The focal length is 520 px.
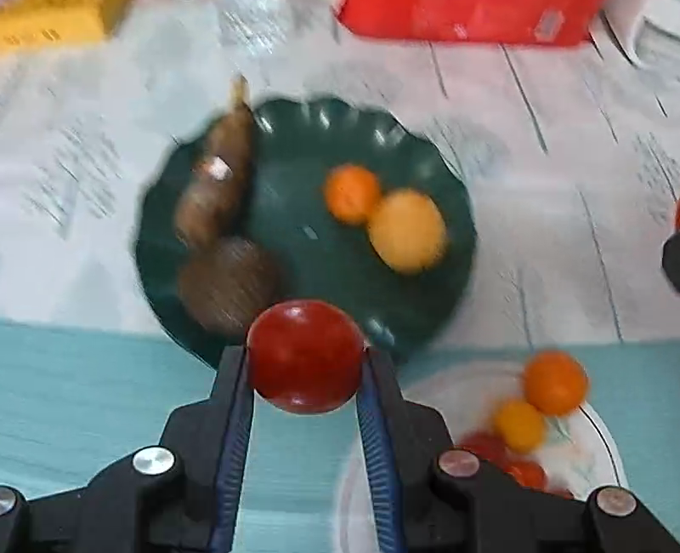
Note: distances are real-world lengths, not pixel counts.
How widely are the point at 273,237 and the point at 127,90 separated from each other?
0.731ft

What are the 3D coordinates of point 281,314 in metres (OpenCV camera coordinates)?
(-0.013, 0.009, 0.118)

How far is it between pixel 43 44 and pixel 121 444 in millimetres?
437

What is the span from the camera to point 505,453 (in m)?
0.304

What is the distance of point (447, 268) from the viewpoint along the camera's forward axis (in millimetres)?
361

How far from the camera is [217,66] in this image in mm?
462

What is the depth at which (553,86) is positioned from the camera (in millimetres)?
480

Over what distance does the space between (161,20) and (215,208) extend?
319 mm

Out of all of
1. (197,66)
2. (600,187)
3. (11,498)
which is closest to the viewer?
(11,498)

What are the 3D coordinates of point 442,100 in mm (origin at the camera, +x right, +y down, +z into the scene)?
(96, -159, 456)

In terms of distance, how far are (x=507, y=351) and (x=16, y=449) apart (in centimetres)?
34.4

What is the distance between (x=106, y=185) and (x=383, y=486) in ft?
1.245

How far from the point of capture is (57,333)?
0.333 meters

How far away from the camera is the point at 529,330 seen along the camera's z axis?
1.180 ft

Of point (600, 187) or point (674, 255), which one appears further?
point (600, 187)

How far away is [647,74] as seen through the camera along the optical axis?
509mm

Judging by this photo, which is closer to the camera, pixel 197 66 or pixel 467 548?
pixel 467 548

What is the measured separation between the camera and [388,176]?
40.1 cm

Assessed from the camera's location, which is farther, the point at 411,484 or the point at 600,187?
the point at 600,187

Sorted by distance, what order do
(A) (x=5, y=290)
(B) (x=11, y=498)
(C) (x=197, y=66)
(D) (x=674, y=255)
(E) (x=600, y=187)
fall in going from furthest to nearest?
(C) (x=197, y=66), (E) (x=600, y=187), (A) (x=5, y=290), (D) (x=674, y=255), (B) (x=11, y=498)

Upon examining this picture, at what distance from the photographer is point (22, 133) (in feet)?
1.357

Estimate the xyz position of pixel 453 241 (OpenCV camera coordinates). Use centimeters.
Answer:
(8.1, -2.4, 36.7)

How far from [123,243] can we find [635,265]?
41.1cm
